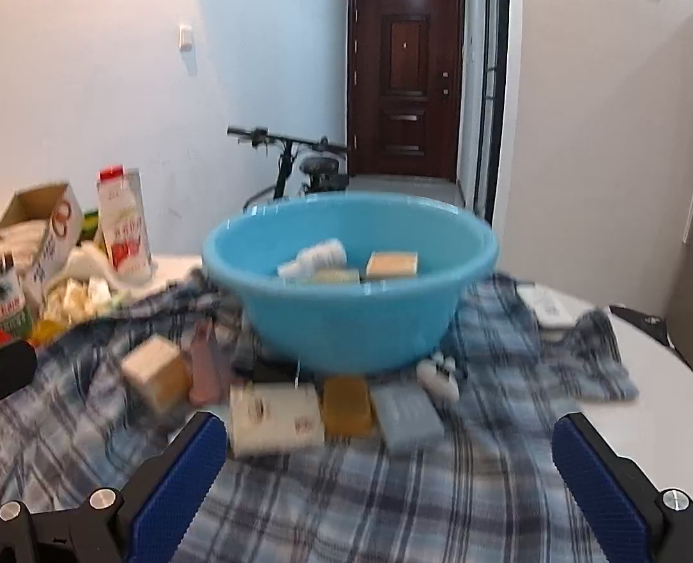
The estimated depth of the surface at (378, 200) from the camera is 0.526 m.
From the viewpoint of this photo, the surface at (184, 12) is 1.137 m away.
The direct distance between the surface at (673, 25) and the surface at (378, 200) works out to 1.648 m.
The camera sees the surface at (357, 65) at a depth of 3.645 m.
